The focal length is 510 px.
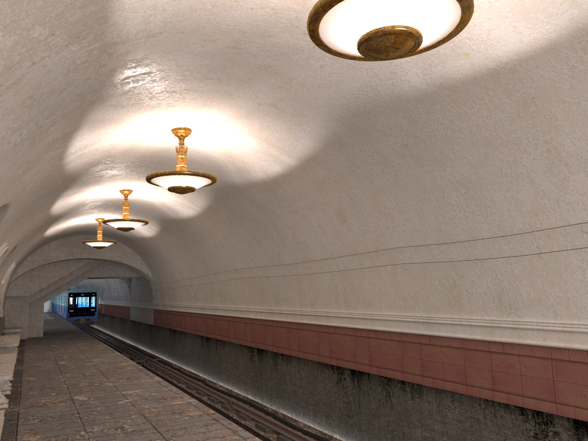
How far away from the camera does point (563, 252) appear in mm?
5043

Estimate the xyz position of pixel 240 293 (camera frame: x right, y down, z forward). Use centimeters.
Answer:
(-134, 185, 1284)

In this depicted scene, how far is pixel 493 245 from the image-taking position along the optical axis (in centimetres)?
576

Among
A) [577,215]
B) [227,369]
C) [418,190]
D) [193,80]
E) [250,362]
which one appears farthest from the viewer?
[227,369]

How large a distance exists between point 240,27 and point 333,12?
1.84m

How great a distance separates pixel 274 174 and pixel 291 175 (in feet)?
1.31

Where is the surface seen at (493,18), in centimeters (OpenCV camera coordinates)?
(159, -161, 406)

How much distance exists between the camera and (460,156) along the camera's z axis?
5.54 metres

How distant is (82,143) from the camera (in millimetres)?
6688

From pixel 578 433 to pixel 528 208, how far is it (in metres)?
2.28

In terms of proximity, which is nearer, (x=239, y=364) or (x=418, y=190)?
(x=418, y=190)

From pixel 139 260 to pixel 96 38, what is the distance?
59.7ft

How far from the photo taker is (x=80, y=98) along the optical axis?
15.8 feet

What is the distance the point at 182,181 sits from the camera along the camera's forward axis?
7.12 meters

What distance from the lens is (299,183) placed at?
8.21 m

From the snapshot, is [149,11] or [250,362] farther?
[250,362]

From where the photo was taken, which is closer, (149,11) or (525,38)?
(149,11)

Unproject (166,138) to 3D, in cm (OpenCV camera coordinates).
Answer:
(-196, -127, 783)

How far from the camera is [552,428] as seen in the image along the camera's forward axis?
531cm

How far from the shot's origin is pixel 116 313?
30.8 meters

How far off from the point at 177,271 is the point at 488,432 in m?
13.1

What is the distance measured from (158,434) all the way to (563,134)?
5354 millimetres

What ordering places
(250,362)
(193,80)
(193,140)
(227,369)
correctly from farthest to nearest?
(227,369), (250,362), (193,140), (193,80)
